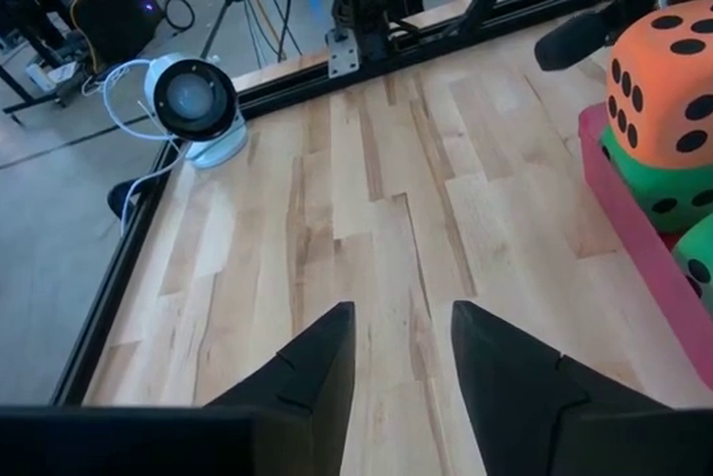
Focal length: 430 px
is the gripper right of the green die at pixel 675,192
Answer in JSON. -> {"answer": false}
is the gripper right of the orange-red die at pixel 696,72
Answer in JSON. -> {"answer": false}
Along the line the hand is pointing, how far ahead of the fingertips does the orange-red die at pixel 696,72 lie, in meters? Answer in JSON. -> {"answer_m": 0.147}
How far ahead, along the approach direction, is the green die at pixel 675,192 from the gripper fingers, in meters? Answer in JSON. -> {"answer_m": 0.184}
